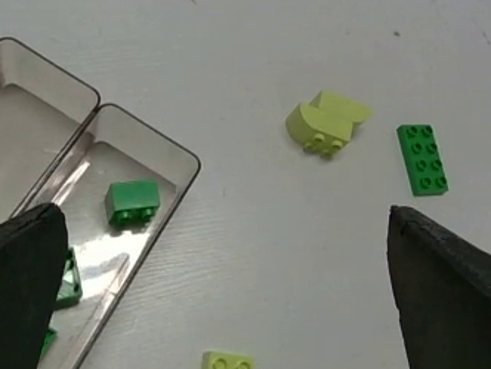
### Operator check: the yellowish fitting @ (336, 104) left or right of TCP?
Right, I think.

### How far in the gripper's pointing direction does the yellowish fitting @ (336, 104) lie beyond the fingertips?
0.252 metres ahead.

